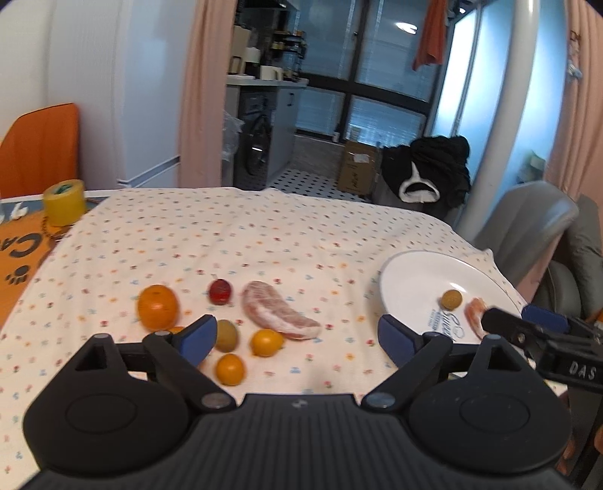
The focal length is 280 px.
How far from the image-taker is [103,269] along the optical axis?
275mm

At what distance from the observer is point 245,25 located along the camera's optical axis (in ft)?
6.158

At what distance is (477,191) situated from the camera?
1.104m

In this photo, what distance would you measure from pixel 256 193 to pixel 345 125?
2402 mm

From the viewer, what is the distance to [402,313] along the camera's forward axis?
0.289 meters

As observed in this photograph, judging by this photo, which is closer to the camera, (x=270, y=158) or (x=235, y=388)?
(x=235, y=388)

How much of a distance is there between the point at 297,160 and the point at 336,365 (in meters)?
2.741

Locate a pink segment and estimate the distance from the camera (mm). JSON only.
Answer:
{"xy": [476, 313], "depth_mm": 286}

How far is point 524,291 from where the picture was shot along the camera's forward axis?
37.48 inches

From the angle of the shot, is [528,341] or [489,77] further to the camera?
[489,77]

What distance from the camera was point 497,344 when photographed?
0.077 m

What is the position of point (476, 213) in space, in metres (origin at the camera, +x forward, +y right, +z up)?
(1.125, 0.841, 0.181)

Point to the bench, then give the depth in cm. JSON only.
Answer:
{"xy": [264, 234], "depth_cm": 39.6}

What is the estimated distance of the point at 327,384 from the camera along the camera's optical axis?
21.9 centimetres

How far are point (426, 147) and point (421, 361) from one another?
1.269 meters

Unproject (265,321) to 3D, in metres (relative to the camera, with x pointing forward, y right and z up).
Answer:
(0.248, -0.030, -0.063)

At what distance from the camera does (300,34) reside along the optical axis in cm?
208.1

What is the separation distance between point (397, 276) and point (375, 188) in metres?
1.051

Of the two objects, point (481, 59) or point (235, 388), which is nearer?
point (235, 388)
